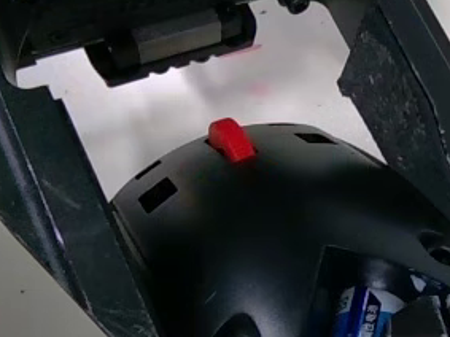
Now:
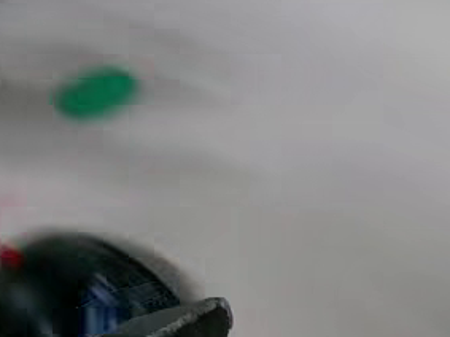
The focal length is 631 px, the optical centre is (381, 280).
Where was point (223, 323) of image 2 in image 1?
on the gripper
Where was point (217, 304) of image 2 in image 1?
on the gripper
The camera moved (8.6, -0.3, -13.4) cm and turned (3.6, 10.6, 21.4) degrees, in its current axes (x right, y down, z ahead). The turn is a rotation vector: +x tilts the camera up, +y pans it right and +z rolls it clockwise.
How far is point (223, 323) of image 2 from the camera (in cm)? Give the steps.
In image 1: it moves with the camera, so can't triangulate
Estimated depth ≈ 10.2 cm
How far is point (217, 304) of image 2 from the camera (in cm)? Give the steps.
In image 1: it moves with the camera, so can't triangulate
Estimated depth ≈ 10.1 cm
